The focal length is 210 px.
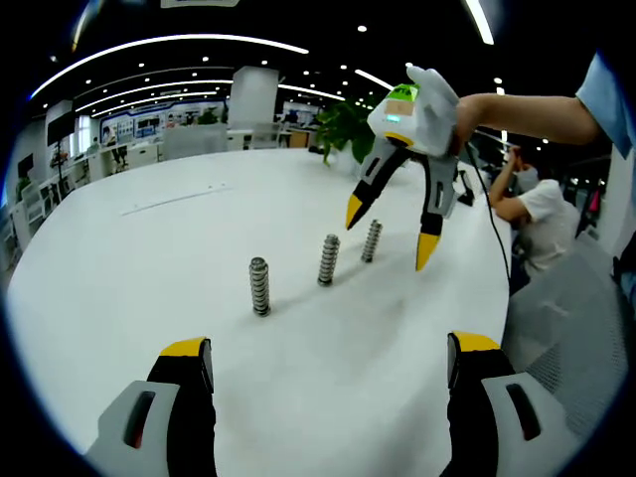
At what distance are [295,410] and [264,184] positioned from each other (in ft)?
1.641

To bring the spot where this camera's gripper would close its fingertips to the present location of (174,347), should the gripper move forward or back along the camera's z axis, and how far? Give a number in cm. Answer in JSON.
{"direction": "back", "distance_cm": 4.2}

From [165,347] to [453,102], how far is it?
322 mm

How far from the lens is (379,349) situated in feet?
0.550

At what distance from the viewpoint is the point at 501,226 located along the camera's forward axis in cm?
57.5

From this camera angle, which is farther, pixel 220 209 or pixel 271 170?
pixel 271 170

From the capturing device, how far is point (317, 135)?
2.473 feet

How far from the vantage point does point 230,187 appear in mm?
466

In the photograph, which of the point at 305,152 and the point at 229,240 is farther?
the point at 305,152

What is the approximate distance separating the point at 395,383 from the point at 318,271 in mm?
154

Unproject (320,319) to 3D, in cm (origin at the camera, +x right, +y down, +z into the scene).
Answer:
(-0.6, 7.4, 19.1)

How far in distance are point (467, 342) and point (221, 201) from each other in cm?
44.3

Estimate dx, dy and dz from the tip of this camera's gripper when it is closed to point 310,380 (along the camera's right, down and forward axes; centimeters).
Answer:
(-1.6, 4.8, 2.1)

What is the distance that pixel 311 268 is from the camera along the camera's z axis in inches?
10.05

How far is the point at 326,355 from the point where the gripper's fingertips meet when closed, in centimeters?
5.6

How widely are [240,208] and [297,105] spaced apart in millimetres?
6298

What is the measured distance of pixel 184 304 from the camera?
0.171 metres

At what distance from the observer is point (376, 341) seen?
0.175 m

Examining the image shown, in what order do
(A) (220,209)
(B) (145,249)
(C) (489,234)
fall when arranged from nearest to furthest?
(B) (145,249) → (A) (220,209) → (C) (489,234)

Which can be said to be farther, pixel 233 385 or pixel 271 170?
pixel 271 170

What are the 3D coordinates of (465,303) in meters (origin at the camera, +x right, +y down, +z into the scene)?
(0.184, 0.082, 0.228)

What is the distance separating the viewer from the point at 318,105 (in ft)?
17.936

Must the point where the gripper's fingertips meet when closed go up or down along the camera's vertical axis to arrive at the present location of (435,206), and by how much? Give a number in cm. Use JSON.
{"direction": "up", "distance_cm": 9.6}

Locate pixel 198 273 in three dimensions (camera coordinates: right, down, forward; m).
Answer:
(-0.150, 0.038, 0.212)

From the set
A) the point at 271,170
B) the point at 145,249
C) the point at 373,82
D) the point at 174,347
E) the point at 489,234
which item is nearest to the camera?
the point at 174,347

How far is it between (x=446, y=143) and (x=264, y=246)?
249 millimetres

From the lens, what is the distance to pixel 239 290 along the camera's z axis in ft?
0.671
